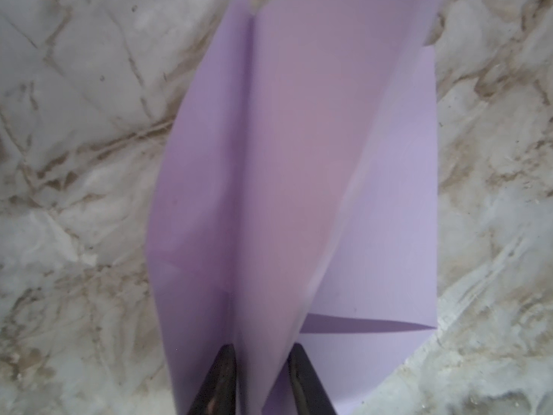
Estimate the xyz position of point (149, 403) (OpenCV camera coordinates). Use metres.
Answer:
(-0.057, 0.082, 0.109)

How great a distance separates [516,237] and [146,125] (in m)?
0.160

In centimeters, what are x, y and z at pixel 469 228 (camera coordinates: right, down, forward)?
(8.0, 0.8, 11.0)

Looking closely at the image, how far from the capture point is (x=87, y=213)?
10.6 cm

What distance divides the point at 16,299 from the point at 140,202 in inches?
2.78

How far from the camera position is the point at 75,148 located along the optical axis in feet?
0.343

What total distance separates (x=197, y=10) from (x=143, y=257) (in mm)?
98

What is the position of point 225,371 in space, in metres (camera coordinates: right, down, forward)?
(-0.016, 0.048, 0.077)

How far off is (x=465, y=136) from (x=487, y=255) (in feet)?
0.155

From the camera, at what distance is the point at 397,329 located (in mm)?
109

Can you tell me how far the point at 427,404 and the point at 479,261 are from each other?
0.062m

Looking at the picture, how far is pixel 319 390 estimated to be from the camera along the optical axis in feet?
0.228

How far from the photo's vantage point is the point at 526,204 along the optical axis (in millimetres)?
111

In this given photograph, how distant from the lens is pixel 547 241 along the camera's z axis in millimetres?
111

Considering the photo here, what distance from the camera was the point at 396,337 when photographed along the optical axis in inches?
4.30

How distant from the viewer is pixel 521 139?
0.360 ft

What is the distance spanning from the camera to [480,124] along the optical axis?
10.9cm
